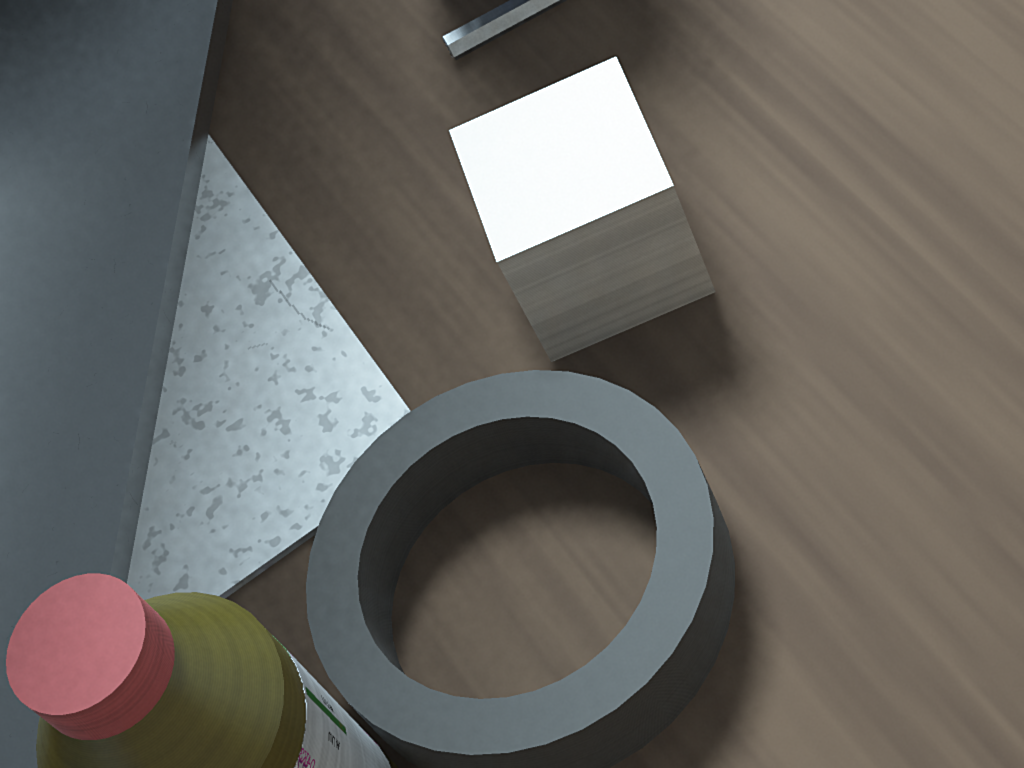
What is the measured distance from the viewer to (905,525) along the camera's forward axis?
48.4cm

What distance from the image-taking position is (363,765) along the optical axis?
451 mm

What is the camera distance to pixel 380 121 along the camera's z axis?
1.992 ft

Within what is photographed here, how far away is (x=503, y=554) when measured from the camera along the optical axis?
514 millimetres

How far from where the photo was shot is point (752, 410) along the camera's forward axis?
514 millimetres

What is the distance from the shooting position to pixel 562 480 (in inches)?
20.48

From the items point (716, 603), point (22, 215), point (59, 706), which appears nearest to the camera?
point (59, 706)

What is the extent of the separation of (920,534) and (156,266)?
239mm

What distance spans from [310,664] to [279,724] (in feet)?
0.341

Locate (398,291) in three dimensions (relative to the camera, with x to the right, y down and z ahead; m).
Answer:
(-0.032, -0.026, 0.570)

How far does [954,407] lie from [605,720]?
4.72 inches

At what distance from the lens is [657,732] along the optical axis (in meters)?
0.474

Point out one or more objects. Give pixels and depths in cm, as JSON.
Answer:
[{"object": "cube", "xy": [581, 210], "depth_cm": 50.3}]

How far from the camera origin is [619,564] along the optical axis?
502 mm

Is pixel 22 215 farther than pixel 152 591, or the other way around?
pixel 22 215

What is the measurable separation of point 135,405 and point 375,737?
12.6cm

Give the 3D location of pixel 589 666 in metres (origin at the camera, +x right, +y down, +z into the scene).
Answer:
(0.018, 0.065, 0.463)

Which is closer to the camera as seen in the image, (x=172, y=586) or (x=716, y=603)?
(x=716, y=603)
